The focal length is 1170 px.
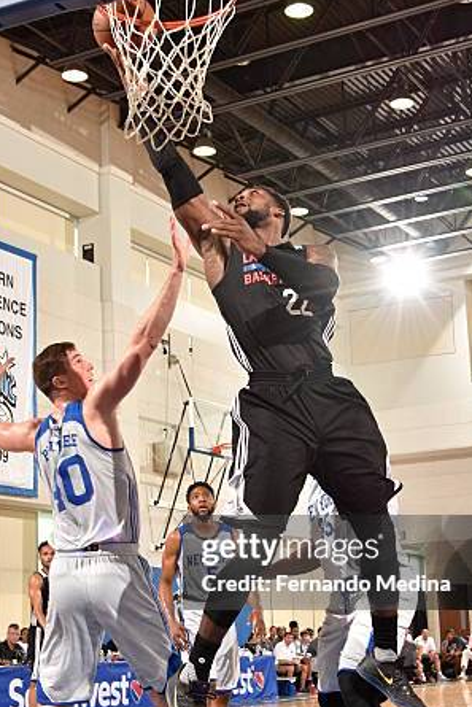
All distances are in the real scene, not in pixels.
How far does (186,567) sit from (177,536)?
0.86 metres

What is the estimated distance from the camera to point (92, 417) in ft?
17.3

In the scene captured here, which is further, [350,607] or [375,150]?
[375,150]

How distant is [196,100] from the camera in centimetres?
706

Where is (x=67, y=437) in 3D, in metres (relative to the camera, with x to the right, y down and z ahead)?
(-0.76, 0.38, 5.27)

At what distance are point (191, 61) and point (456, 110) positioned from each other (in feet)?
57.1

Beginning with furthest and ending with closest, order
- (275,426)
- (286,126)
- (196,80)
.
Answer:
(286,126), (196,80), (275,426)

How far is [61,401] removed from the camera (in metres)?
5.52

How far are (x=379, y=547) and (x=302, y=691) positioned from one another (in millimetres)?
19329

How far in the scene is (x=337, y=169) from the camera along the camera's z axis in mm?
26320

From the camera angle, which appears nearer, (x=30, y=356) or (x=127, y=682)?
(x=127, y=682)

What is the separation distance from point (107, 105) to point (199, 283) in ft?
14.5

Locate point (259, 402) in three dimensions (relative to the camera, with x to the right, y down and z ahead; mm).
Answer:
(99, 204, 4866)

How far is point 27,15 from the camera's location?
18.7ft

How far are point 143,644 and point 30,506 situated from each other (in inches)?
611

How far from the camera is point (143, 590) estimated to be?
521 cm

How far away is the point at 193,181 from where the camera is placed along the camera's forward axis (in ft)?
16.1

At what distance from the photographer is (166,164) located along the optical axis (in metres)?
4.89

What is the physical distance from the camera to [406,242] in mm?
30000

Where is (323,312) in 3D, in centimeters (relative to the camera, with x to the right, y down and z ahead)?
(38, -18, 513)

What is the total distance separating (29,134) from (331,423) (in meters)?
17.3

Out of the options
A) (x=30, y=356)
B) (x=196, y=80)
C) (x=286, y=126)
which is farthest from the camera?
(x=286, y=126)
